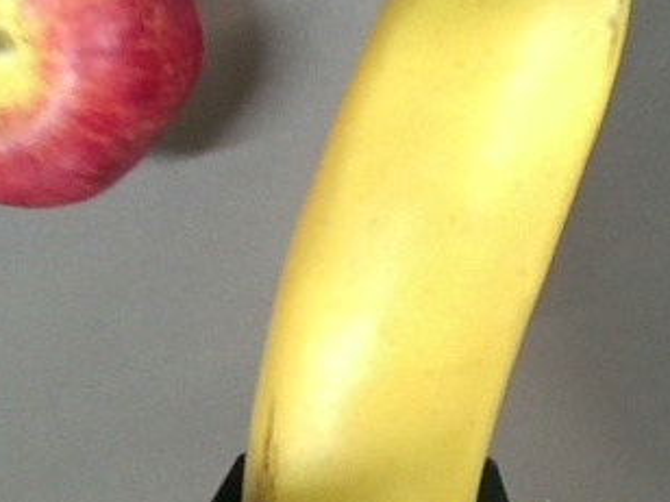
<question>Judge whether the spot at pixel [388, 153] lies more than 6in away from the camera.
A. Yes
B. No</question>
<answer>B. No</answer>
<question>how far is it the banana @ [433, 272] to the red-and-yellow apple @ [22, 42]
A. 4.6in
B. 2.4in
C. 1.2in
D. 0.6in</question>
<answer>A. 4.6in</answer>
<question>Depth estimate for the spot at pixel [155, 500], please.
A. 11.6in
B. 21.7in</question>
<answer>A. 11.6in</answer>
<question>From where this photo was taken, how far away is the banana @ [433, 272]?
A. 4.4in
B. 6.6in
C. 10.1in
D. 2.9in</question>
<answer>A. 4.4in</answer>
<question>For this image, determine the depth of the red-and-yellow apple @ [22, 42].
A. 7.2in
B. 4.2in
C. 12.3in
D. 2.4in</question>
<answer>A. 7.2in</answer>
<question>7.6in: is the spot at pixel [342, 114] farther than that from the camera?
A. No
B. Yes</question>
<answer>A. No</answer>
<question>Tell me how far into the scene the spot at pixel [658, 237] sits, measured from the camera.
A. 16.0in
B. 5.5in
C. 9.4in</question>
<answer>C. 9.4in</answer>
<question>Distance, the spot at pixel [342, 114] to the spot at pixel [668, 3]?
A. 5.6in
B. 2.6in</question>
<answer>A. 5.6in</answer>
